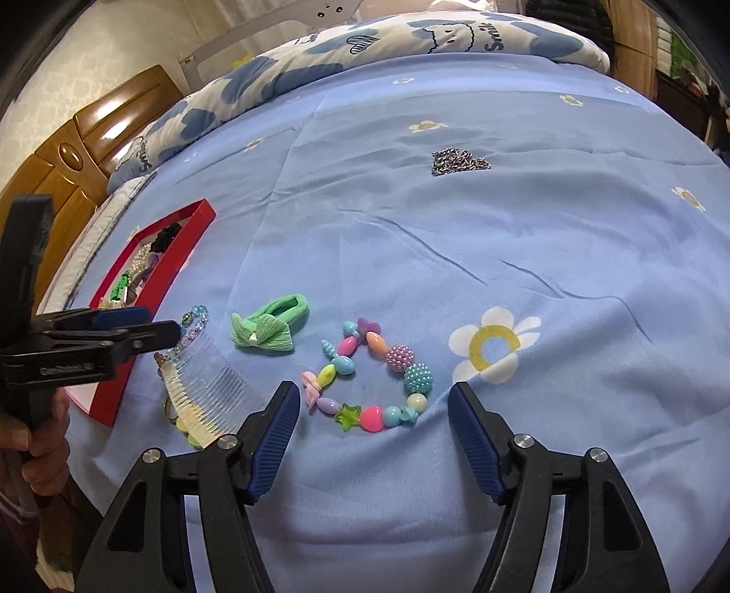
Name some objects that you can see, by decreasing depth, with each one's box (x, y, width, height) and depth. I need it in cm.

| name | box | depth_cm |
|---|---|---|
| silver metal chain | [432, 147, 59, 29] | 23.6 |
| green bow hair tie | [231, 294, 77, 58] | 15.3 |
| clear plastic comb | [161, 328, 105, 119] | 15.0 |
| colorful beaded bracelet | [302, 317, 131, 116] | 13.3 |

